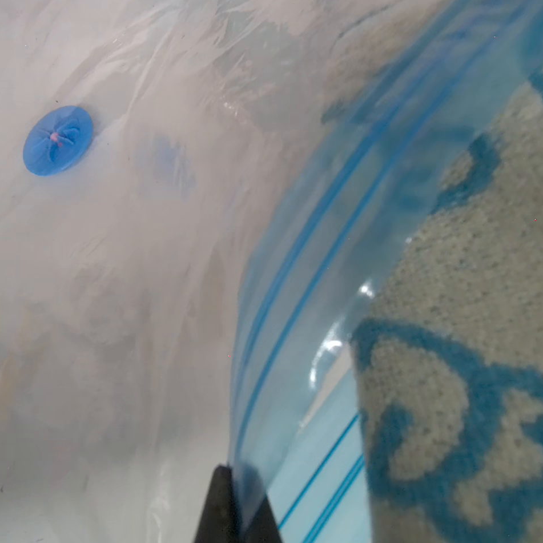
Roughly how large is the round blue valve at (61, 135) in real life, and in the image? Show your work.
True size ≈ 5.6 cm
Opposite edges: (33, 173), (83, 109)
Apparent size = √((83 - 33)² + (173 - 109)²) = 81 px
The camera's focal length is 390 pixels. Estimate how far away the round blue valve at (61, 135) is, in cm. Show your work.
Distance = focal length · true size / apparent size = 390 · 5.6 / 81 = 27.0 cm
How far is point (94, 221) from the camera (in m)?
0.25
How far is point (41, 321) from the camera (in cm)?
24.3
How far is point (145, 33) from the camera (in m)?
0.29
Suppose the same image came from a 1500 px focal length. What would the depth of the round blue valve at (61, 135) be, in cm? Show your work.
Distance = focal length · true size / apparent size = 1500 · 5.6 / 81 = 103.7 cm
